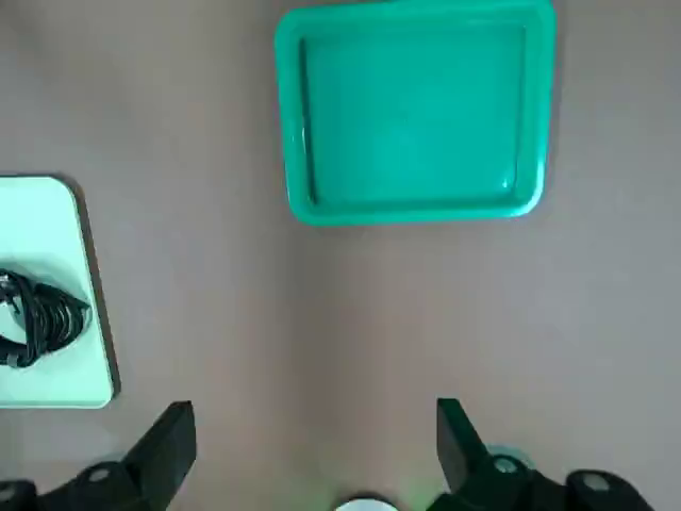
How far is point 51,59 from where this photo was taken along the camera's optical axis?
0.55m

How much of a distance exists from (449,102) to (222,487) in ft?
2.40

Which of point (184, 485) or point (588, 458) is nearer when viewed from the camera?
point (588, 458)

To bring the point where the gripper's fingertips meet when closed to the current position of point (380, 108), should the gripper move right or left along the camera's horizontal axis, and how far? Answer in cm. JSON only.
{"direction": "right", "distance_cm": 5.9}

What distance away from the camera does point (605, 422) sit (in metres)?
0.65

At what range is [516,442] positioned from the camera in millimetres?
667

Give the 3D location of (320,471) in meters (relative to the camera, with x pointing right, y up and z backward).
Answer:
(-0.036, -0.368, -0.705)

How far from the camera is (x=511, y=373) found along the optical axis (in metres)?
0.63

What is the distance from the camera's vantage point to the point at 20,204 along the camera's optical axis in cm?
59.6

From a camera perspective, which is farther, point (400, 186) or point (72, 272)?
point (72, 272)

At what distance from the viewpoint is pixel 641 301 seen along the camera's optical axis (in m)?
0.59

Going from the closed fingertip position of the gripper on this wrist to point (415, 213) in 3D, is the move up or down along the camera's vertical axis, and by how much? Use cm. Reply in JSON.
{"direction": "up", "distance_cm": 11.3}

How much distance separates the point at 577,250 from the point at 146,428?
744 millimetres

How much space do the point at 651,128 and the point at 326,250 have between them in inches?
17.89

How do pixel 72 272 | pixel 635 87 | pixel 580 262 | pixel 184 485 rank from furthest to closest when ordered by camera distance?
1. pixel 184 485
2. pixel 72 272
3. pixel 580 262
4. pixel 635 87

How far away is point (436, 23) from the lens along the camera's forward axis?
50.2cm

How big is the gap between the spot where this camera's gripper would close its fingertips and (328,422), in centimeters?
56.5

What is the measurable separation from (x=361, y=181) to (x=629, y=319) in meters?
0.44

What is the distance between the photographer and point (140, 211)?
59.6cm

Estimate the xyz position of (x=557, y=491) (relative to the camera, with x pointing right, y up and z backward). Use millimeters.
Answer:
(50, -54, -94)

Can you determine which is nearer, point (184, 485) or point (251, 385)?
point (251, 385)

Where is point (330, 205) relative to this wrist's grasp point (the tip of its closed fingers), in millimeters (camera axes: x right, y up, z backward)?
(-7, 126, -419)

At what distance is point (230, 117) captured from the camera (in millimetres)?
552

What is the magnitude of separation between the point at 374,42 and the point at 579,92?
0.879ft

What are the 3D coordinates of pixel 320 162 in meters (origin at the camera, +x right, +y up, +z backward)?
(-0.029, 0.129, -0.562)

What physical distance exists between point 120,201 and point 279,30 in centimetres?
32.8

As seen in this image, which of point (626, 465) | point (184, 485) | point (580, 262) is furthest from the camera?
point (184, 485)
